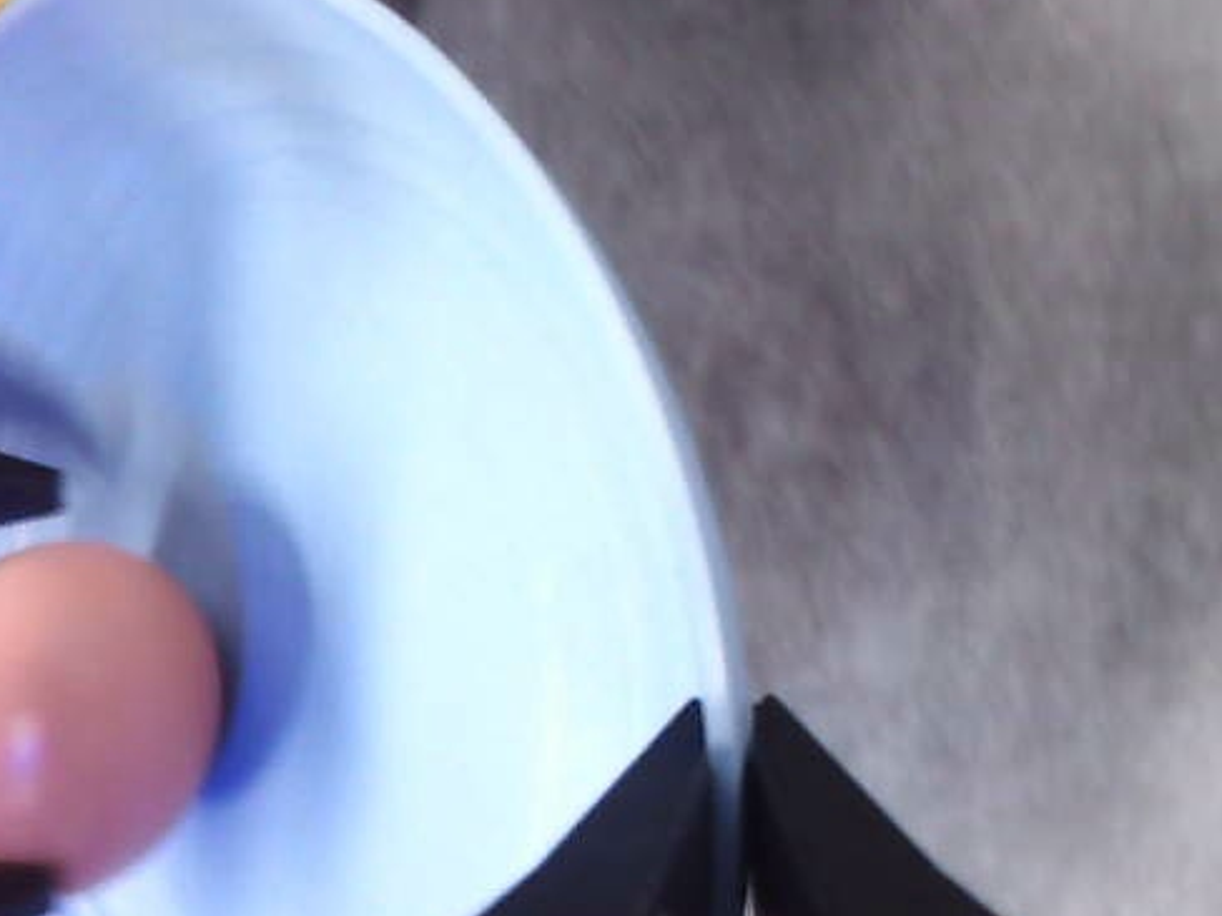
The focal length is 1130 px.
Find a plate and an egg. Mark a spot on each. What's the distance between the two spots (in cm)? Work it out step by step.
Plate: pixel (247, 272), depth ≈ 16.4 cm
Egg: pixel (63, 681), depth ≈ 15.5 cm
Offset across the image ≈ 6.1 cm
Depth offset = 16.4 - 15.5 = 0.9 cm
Straight-line distance = √(offset across the image² + depth offset²) = √(6.1² + 0.9²) = 6.2 cm
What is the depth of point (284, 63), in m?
0.14
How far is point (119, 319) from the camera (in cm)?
17.7
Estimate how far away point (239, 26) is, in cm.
13.9
